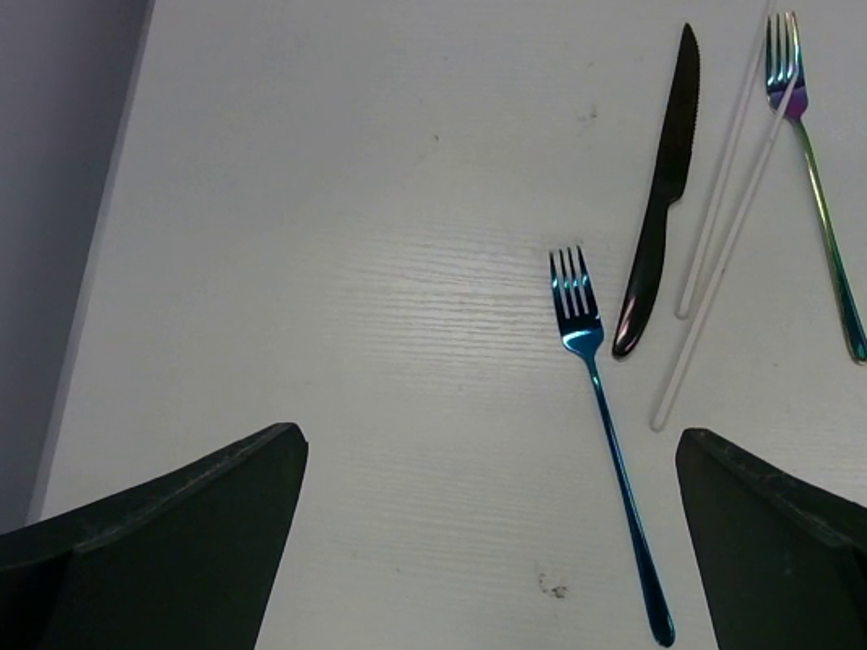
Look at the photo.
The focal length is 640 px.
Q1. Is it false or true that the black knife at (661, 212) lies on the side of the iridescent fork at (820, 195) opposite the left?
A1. false

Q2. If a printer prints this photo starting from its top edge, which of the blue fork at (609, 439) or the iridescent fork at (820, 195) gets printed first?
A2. the iridescent fork

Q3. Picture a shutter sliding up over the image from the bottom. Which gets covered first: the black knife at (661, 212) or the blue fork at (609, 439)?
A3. the blue fork

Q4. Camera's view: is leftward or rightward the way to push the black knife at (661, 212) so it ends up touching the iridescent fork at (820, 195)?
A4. rightward

